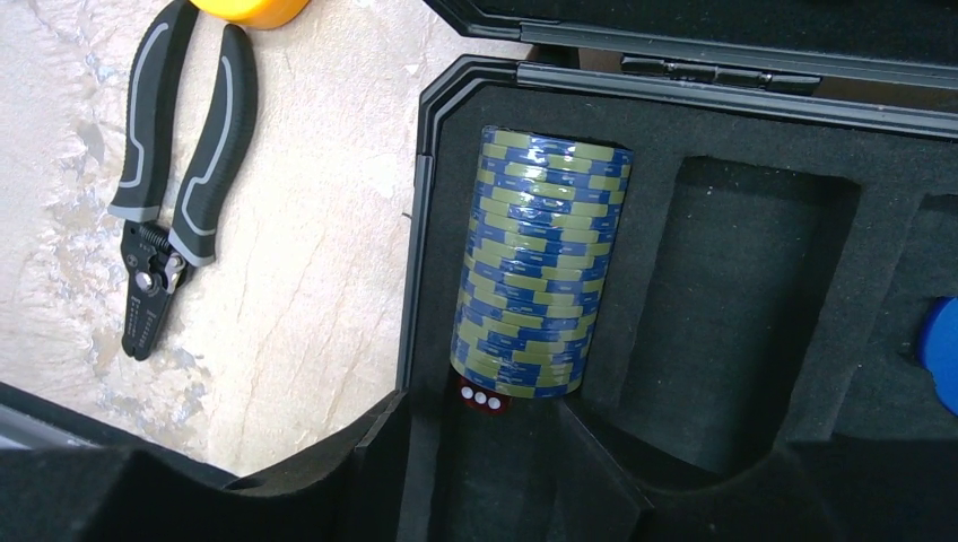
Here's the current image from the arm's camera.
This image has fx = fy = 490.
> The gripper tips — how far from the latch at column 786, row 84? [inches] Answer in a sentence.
The straight-line distance between the gripper tips and the latch is 4.4 in.
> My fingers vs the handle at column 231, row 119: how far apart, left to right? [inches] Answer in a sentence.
Taken left-right from the claw, the handle at column 231, row 119 is located 4.0 in left.
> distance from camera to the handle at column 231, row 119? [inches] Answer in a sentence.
The handle at column 231, row 119 is at a depth of 7.8 in.
